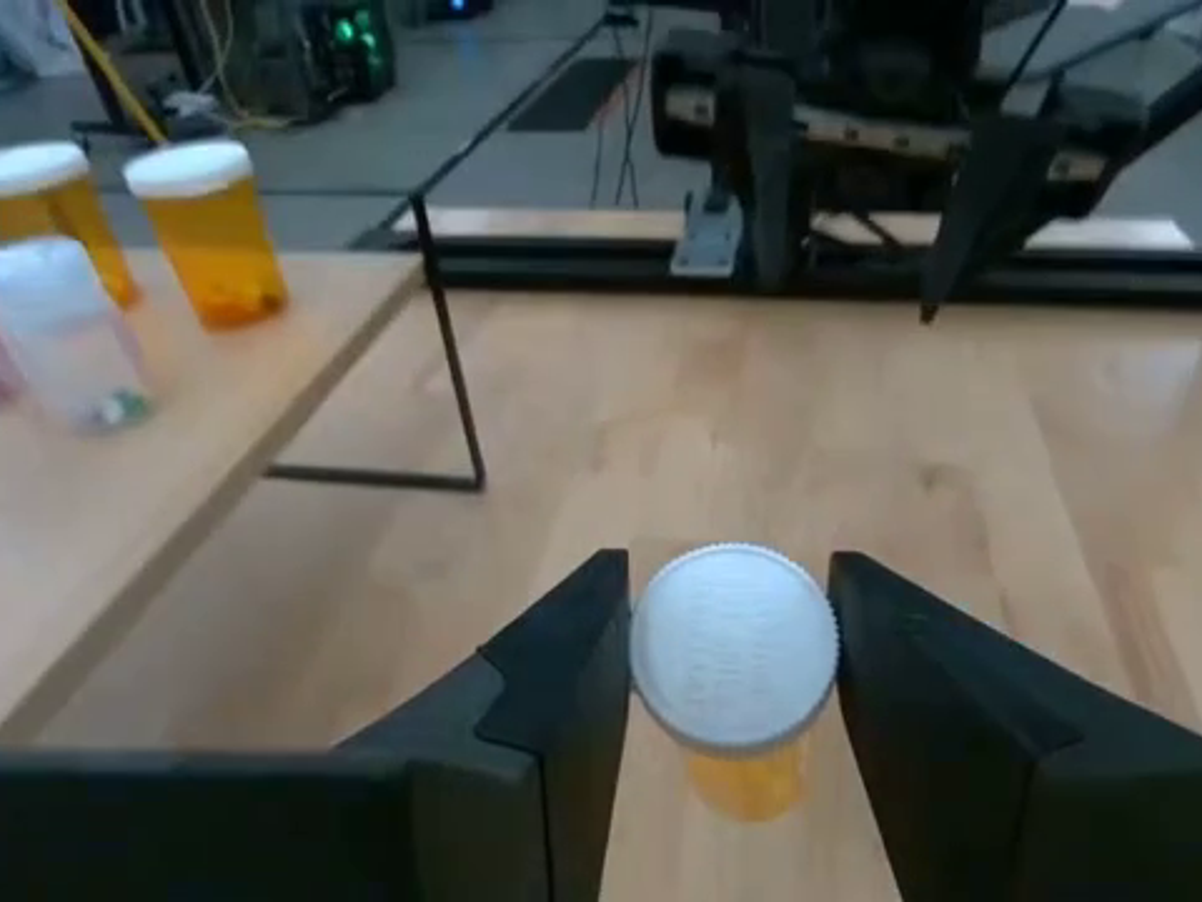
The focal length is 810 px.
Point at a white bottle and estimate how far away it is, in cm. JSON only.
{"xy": [56, 314], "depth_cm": 26.0}
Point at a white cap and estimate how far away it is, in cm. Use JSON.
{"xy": [734, 627], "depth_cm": 10.2}
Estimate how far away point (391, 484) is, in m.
0.490
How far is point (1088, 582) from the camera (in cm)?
39.8
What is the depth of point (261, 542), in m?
0.456
